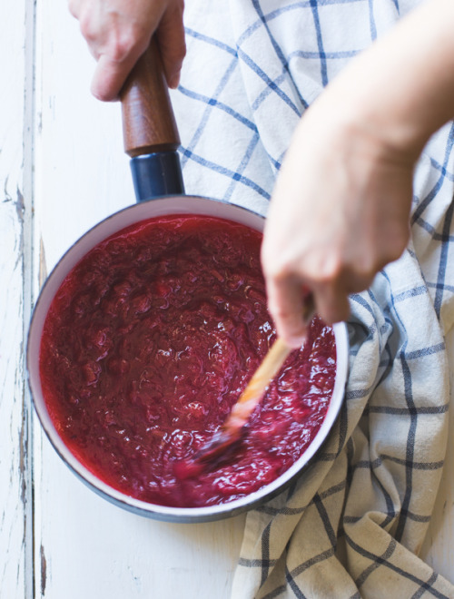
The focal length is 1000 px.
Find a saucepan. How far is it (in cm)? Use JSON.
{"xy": [158, 203], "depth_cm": 63.0}
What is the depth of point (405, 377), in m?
0.677
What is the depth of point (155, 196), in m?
0.622
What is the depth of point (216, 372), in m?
0.670
